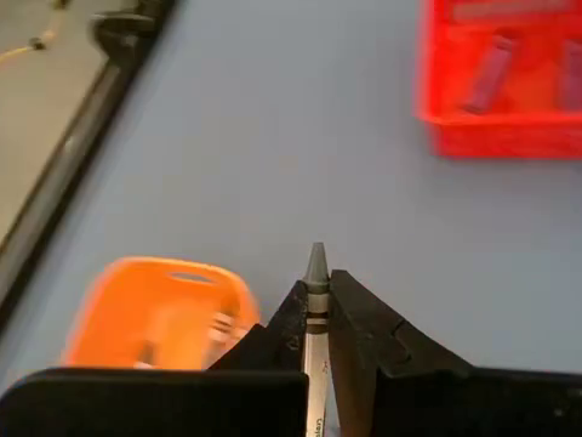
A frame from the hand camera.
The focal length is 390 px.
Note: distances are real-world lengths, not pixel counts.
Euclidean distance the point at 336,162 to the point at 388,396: 25 cm.
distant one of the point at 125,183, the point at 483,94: The point at 125,183.
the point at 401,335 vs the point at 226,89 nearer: The point at 401,335.
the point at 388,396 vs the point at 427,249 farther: The point at 427,249.
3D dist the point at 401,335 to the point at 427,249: 19 cm.
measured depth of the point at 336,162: 29 cm.
